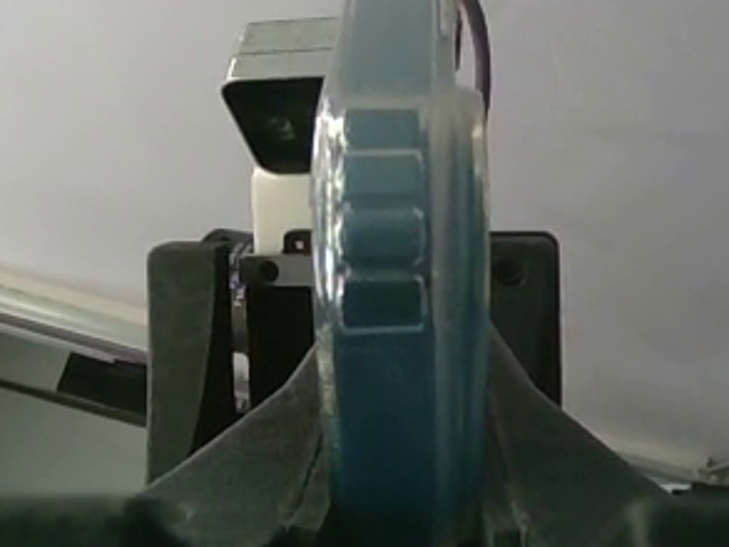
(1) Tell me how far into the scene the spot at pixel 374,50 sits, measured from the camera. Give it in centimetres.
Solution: Approximately 9.0 centimetres.
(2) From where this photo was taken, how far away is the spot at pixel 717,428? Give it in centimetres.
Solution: 90.5 centimetres from the camera.
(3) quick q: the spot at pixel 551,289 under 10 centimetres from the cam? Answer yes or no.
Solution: no
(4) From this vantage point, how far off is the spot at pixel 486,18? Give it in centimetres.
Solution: It's 71.0 centimetres away.
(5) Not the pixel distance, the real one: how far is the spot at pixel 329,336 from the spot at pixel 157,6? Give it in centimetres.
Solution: They're about 73.9 centimetres apart.
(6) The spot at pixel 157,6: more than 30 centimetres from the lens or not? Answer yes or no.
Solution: yes
